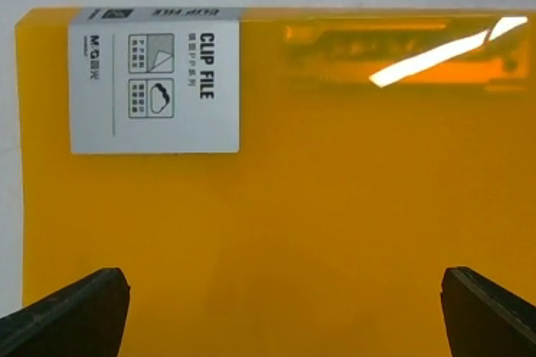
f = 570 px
* **measured depth of the white label at (153, 72):** 223 millimetres
* **gripper opening for the white label at (153, 72):** 69 millimetres
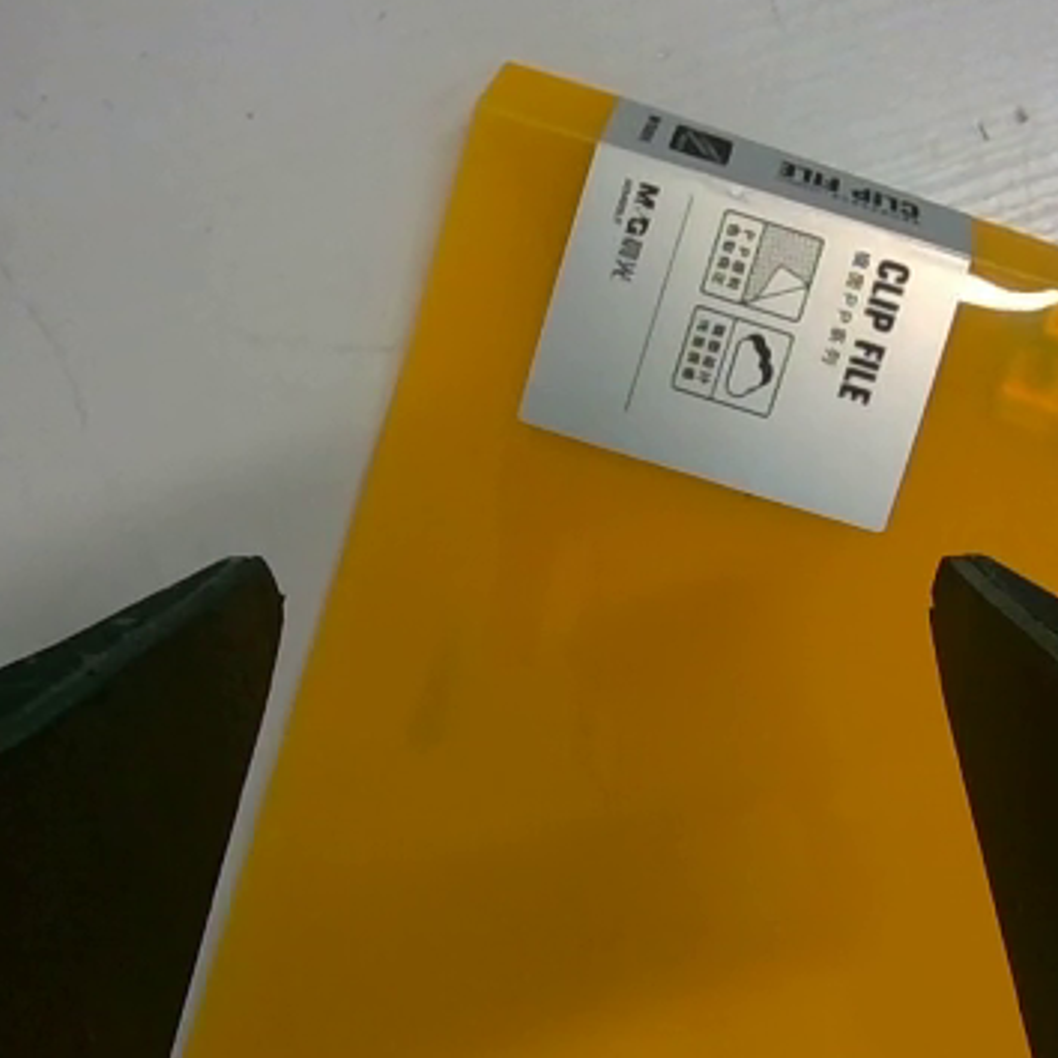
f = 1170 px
* **measured depth of the white label at (745, 339):** 209 millimetres
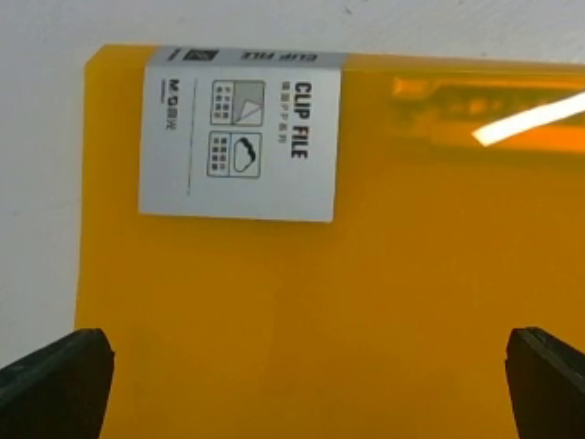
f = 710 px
* **measured depth of the white label at (241, 124):** 244 millimetres
